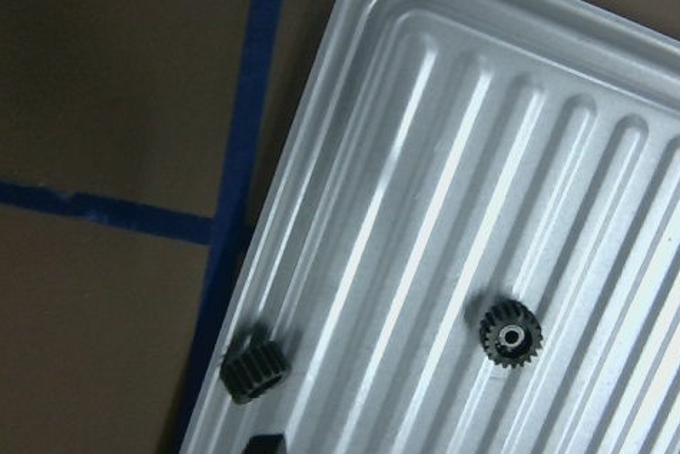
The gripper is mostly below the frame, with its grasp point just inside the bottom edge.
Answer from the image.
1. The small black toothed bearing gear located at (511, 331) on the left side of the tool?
No.
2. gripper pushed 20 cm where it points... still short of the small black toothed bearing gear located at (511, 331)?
No.
